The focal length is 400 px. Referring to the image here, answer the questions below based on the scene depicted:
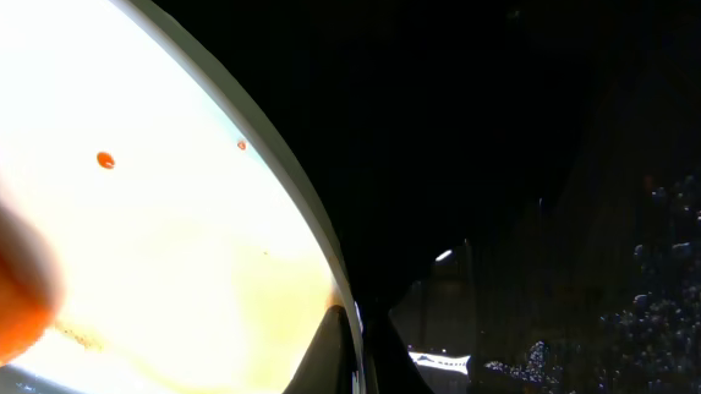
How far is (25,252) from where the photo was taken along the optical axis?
0.370ft

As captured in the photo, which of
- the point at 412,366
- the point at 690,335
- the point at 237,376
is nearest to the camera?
the point at 412,366

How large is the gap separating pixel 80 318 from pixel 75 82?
81 millimetres

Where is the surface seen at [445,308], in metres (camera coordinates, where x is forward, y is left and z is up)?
(0.094, -0.022, -0.026)

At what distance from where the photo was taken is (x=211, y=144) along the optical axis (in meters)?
0.081

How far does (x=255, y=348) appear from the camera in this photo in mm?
113

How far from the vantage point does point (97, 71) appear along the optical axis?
0.078 meters

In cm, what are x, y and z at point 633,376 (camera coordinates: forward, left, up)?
(9.6, -6.8, -4.3)

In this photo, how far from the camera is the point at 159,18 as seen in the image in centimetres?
7.1

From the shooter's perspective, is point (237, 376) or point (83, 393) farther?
point (83, 393)

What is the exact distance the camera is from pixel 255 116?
0.077 meters

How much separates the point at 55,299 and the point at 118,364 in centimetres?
3.0

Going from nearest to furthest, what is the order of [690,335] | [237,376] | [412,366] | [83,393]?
[412,366] → [690,335] → [237,376] → [83,393]

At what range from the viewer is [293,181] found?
8.0 centimetres

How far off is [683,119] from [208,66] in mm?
82

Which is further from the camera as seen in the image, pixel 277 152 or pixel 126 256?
pixel 126 256

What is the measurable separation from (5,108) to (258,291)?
0.238 feet

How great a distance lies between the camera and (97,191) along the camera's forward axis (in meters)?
0.096

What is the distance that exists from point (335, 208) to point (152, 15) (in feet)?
0.165

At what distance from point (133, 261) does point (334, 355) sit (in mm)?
67

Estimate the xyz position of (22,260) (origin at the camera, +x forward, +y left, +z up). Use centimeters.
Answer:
(11.5, 9.7, -1.9)

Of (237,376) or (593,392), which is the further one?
(237,376)

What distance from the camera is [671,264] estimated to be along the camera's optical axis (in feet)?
0.257
